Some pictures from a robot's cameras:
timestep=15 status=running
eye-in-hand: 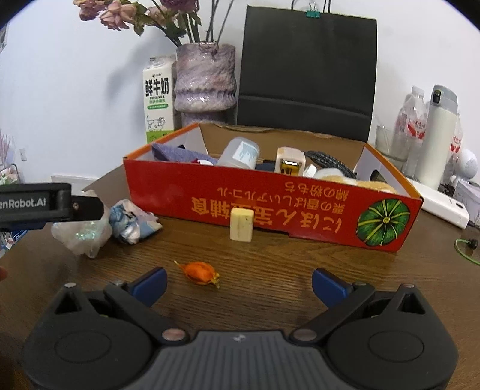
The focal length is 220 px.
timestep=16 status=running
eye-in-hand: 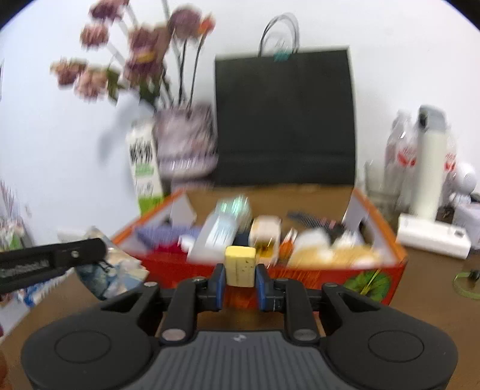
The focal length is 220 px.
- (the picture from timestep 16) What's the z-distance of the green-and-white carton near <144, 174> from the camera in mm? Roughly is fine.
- 482 millimetres.
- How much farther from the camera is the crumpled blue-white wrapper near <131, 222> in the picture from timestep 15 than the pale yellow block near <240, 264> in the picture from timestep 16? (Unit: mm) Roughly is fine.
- 87 millimetres.
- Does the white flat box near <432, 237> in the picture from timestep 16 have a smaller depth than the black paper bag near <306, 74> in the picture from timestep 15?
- Yes.
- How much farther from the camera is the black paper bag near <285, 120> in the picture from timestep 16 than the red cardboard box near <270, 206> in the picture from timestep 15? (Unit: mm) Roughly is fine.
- 149 millimetres.
